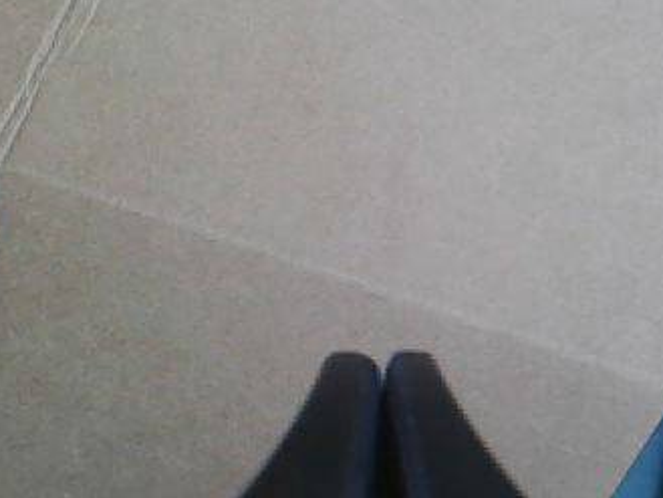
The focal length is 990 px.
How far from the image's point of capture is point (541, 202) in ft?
0.827

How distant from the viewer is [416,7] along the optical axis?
0.267 meters

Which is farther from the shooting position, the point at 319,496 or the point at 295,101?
the point at 295,101

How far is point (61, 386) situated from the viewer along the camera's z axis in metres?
0.250

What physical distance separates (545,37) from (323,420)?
0.612 feet

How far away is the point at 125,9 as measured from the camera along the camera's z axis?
272 mm

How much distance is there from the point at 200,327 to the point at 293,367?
0.025 metres

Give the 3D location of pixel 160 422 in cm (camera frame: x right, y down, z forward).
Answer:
(-4.1, 4.1, 24.7)

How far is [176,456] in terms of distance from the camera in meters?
0.245

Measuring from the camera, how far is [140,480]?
0.802 ft

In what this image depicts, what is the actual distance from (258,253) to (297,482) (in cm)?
16.6

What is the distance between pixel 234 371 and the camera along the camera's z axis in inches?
9.77

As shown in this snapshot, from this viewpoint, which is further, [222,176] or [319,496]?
[222,176]

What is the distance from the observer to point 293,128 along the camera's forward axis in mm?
261

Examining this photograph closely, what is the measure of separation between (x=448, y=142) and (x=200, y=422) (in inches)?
3.69

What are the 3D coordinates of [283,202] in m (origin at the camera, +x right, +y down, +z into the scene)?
(-0.012, -0.012, 0.257)

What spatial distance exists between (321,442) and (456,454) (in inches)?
0.50

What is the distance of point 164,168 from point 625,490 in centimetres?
13.8

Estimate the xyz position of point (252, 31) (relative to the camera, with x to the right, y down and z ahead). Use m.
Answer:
(-0.021, -0.059, 0.268)

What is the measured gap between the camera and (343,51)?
0.870 ft

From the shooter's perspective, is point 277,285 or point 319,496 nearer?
point 319,496
